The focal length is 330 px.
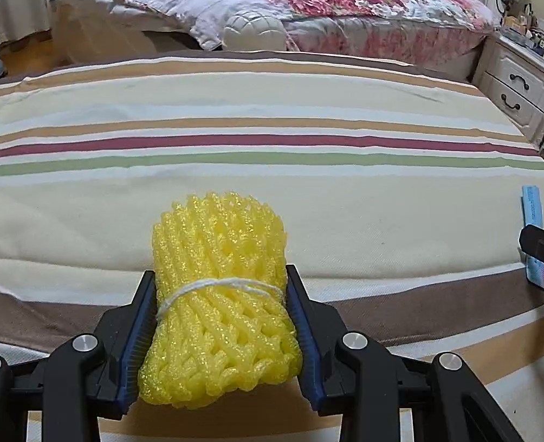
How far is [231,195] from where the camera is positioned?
0.359ft

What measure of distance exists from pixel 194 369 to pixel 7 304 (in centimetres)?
11.5

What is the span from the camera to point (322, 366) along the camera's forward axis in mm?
76

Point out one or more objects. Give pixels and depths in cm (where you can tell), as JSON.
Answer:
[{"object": "striped table", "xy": [106, 211], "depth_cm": 16.5}, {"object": "yellow foam net", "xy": [221, 304]}]

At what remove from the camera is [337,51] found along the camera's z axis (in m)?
0.59

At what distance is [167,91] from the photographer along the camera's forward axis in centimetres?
24.9

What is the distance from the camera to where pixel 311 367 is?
0.252 feet

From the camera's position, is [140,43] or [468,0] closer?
[140,43]

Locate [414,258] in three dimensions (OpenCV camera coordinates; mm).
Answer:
(80, 21, 173)

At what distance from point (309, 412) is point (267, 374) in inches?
2.29

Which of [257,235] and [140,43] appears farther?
[140,43]

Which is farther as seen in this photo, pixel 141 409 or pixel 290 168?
pixel 290 168

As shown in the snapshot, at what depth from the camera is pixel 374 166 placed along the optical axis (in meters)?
0.22

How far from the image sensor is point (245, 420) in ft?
0.37

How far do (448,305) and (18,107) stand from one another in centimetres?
35.5

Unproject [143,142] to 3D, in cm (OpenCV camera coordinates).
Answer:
(-8.4, -5.2, 20.4)

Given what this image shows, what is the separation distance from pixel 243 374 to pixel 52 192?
0.537 ft

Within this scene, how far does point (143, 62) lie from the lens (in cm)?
28.1
